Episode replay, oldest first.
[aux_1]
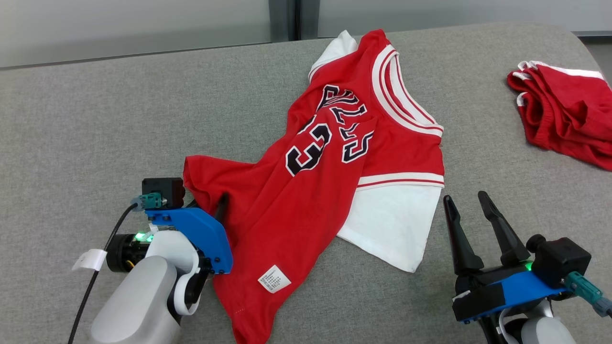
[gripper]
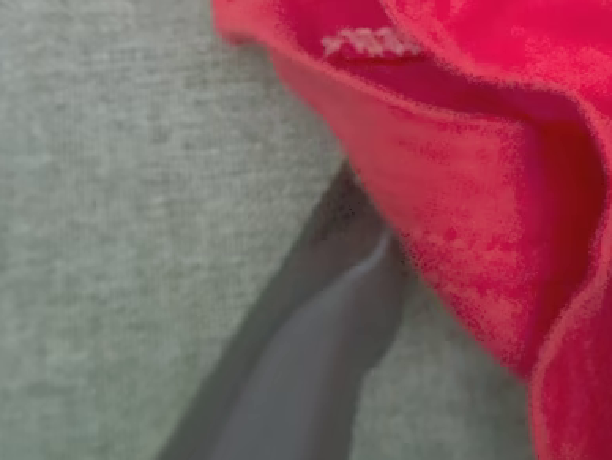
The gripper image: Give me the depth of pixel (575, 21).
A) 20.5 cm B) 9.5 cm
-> B)
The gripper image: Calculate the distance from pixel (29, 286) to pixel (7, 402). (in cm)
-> 1.2 cm
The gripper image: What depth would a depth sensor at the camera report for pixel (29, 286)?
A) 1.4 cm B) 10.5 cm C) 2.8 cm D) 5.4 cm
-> B)
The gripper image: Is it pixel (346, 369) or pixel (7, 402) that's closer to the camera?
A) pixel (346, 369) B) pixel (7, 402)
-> A)
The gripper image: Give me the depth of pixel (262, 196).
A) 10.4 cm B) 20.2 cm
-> A)
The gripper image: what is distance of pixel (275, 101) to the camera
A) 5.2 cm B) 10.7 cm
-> B)
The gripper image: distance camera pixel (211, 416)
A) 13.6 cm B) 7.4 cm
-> B)
